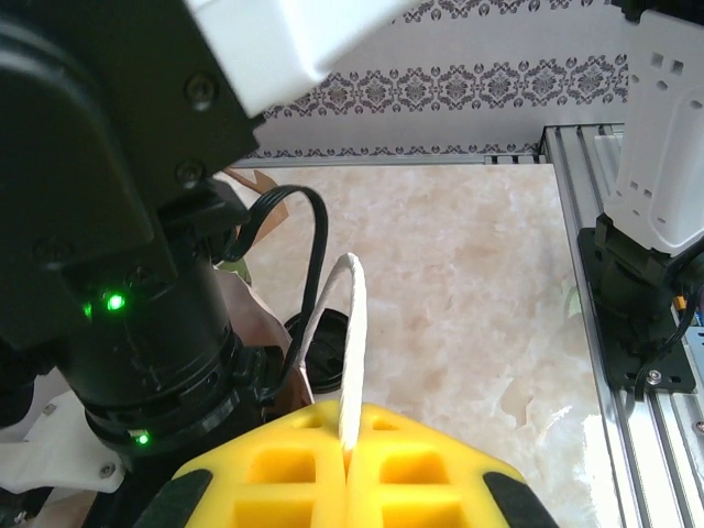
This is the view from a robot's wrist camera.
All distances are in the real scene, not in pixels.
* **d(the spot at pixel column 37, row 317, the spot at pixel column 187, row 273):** 4.4 centimeters
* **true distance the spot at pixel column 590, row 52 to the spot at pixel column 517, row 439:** 49.4 centimeters
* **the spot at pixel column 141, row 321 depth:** 11.8 centimeters
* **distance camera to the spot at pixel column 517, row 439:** 38.7 centimeters
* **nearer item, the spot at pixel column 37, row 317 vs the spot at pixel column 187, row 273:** the spot at pixel column 37, row 317
